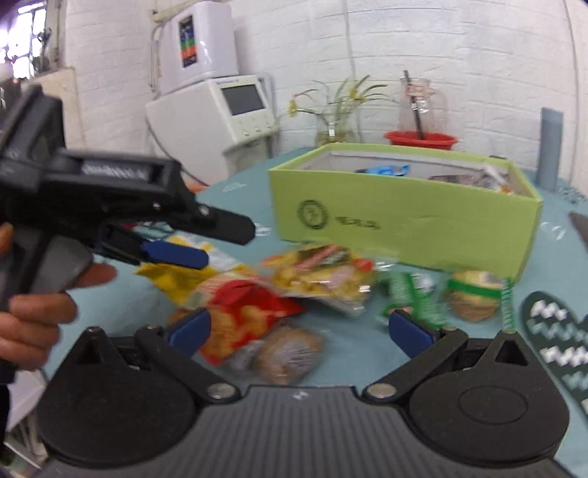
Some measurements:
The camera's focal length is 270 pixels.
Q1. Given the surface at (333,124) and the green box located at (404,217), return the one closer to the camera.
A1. the green box located at (404,217)

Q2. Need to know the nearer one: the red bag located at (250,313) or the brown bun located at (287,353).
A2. the brown bun

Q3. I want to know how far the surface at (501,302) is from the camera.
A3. 0.182 m

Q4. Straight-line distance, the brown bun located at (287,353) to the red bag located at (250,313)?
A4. 0.049 m

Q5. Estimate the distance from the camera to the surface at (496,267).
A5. 0.211 m

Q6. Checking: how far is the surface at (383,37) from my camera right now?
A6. 0.583 m

